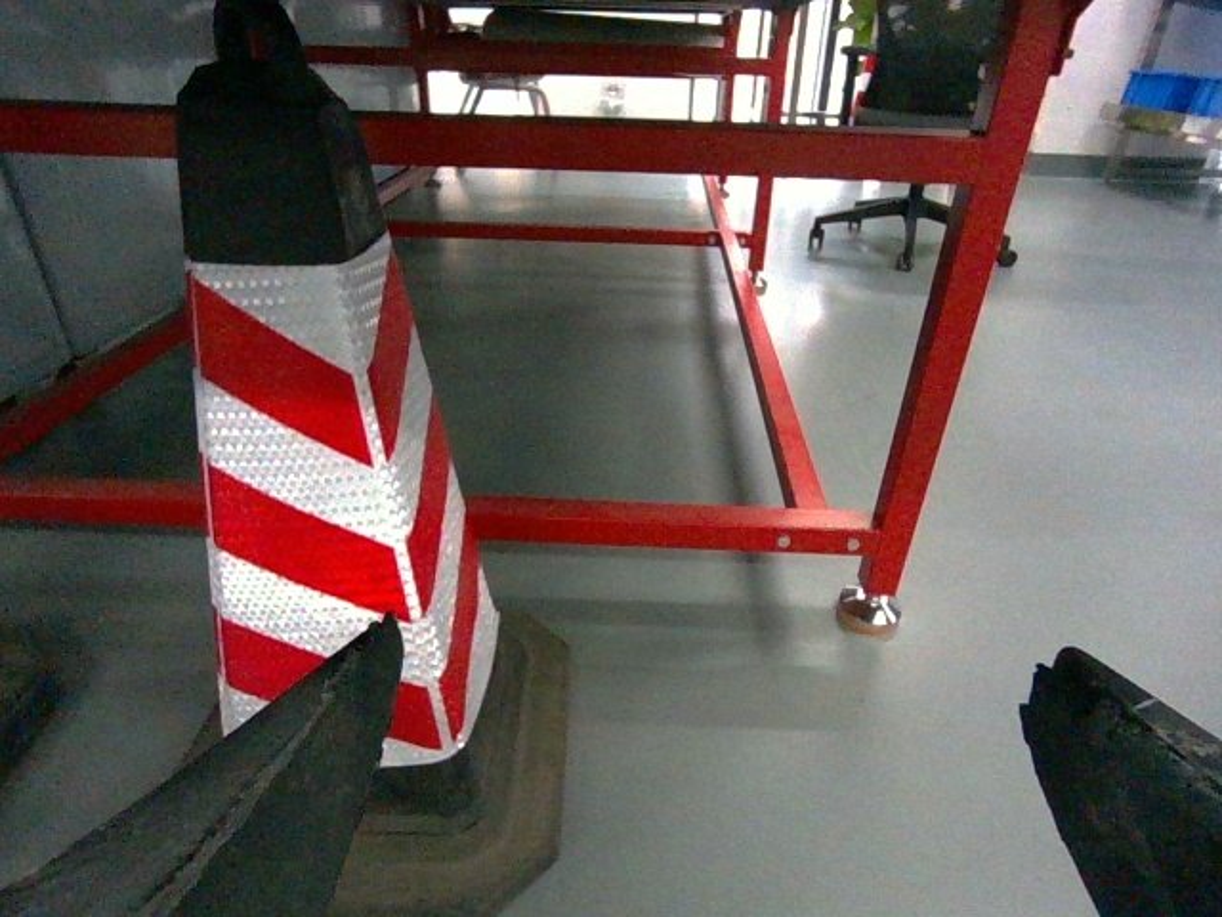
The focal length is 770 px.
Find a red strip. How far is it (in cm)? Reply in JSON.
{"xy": [252, 362], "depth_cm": 49.1}
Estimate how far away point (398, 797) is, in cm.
65.3
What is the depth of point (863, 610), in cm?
94.0
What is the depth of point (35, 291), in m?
1.247
